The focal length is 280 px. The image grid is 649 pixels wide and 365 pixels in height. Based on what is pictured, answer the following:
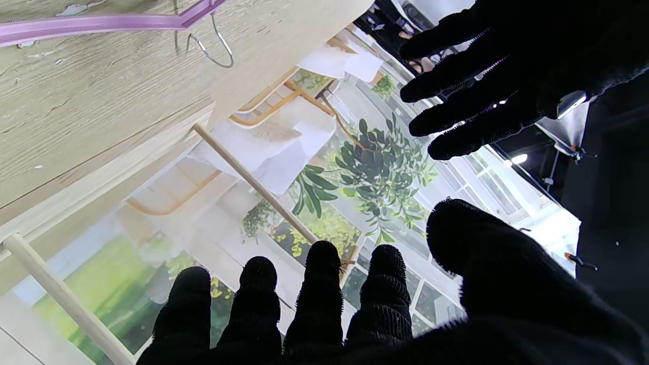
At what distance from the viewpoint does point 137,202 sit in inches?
21.82

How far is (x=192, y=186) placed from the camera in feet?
1.99

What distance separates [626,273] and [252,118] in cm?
273.4

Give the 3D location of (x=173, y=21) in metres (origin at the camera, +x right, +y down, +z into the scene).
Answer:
(-0.114, -0.132, 0.224)

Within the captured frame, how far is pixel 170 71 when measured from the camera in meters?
0.31

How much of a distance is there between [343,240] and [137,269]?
1.440 ft

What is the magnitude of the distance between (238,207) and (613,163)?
4.03 meters

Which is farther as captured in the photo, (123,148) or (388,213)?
(388,213)

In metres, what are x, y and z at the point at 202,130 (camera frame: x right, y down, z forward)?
(-0.182, -0.088, 0.451)

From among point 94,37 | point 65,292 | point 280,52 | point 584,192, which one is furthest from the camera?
point 584,192

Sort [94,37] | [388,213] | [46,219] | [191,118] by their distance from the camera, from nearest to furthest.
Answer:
[94,37], [46,219], [191,118], [388,213]

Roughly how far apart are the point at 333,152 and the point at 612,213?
10.017ft

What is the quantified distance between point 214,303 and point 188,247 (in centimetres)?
12.2

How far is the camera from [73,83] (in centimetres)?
21.7

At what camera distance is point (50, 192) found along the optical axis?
287 millimetres

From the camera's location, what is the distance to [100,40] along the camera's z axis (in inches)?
8.16

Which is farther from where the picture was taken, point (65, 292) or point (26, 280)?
point (26, 280)

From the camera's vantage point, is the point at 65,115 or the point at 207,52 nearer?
the point at 65,115

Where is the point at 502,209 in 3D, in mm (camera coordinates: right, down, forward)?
(653, 86, 953)

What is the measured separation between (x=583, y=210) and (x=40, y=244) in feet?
12.06

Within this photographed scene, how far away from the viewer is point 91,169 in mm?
318

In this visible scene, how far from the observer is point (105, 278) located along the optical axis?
0.49m

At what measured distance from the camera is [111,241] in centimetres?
51.5
